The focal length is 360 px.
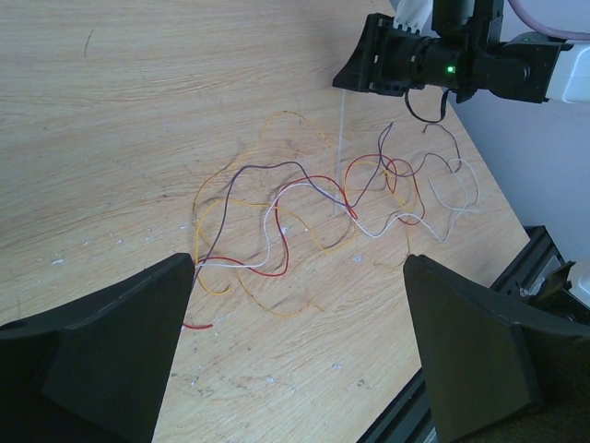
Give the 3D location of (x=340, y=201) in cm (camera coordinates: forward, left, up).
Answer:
(50.6, -6.4, 2.9)

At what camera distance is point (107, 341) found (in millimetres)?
85

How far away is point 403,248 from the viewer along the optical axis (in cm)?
53.9

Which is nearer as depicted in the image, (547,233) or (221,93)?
(221,93)

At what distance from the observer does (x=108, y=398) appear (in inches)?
3.35

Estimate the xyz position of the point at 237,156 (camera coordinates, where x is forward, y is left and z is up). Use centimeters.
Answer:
(44.4, 7.1, 8.1)

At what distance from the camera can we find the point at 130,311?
96mm

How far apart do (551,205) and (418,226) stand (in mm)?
396

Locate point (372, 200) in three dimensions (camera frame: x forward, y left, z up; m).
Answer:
(0.540, -0.116, 0.032)

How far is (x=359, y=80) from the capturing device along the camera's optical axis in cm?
50.5

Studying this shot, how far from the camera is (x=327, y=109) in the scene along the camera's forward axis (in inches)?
21.88

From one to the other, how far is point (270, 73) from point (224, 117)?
0.12 m

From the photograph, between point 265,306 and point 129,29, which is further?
point 129,29

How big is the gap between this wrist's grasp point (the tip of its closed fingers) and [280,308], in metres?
0.27

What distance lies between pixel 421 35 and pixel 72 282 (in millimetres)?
494

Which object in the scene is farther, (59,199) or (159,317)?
(59,199)

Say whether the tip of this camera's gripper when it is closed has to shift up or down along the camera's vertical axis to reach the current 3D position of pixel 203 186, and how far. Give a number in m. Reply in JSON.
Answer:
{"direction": "up", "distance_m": 0.058}

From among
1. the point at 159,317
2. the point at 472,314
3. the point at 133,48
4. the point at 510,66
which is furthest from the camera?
the point at 133,48

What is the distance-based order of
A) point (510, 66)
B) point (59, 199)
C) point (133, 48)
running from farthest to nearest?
1. point (133, 48)
2. point (510, 66)
3. point (59, 199)

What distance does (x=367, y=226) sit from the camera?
517 millimetres

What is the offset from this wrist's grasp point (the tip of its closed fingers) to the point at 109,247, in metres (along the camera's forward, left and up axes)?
(0.189, 0.169, -0.006)

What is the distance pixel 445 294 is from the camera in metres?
0.11

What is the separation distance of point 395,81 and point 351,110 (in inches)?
4.08

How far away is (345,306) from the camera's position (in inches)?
17.78

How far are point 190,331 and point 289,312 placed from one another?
11.4cm

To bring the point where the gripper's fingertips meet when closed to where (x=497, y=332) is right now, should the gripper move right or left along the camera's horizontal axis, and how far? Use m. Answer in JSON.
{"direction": "right", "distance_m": 0.050}

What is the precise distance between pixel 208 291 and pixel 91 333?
29.9 centimetres
